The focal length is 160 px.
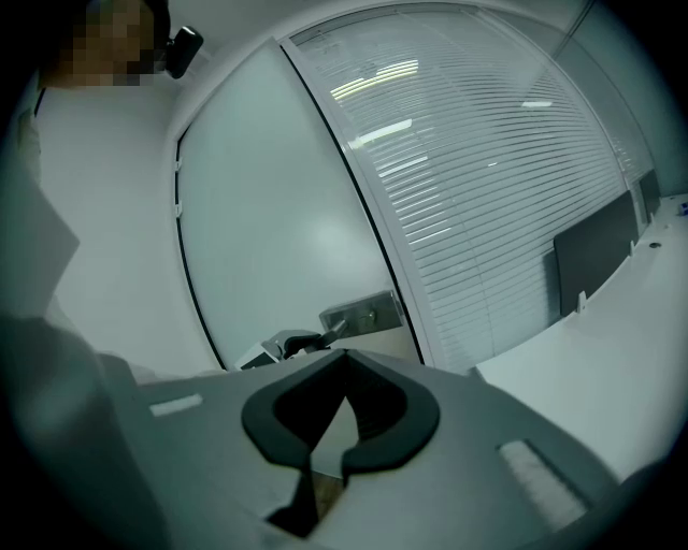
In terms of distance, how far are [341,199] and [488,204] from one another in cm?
37.5

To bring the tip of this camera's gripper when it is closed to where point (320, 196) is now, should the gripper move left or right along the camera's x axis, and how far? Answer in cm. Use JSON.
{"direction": "left", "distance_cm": 6.0}

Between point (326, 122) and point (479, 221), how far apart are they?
0.502 m

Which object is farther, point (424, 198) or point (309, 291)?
point (309, 291)

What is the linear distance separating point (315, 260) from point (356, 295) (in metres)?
0.145

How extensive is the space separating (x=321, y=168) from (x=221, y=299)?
594mm

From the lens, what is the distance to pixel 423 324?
1.164ft

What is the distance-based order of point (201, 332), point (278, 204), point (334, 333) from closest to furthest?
point (334, 333) → point (278, 204) → point (201, 332)

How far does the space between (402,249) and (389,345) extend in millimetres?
257

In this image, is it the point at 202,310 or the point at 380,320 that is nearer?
the point at 380,320

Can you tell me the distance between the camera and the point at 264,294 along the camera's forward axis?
48.6cm

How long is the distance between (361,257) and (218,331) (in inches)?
26.75

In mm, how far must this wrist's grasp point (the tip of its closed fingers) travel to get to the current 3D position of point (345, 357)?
15

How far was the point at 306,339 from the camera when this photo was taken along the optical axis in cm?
29.8

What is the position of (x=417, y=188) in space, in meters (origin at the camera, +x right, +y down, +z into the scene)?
(0.171, -0.195, 0.345)

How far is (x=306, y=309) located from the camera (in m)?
0.454

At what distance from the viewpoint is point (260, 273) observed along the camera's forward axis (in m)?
0.483

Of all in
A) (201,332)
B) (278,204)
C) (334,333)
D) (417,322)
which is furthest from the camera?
(201,332)

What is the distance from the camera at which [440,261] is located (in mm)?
351

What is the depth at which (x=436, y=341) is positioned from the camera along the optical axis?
0.347 metres

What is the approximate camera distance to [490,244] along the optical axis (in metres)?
0.316

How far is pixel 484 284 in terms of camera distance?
0.328m

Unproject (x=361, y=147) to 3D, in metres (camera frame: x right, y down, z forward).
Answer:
(0.041, -0.316, 0.359)

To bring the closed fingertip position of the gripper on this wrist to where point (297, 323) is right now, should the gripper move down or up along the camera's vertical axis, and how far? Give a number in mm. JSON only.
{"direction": "down", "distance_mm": 109}

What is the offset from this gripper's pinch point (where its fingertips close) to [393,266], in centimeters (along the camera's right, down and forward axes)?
(11.7, -6.1, 25.5)

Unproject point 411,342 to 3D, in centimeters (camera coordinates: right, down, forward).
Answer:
(17.4, 19.1, 39.5)
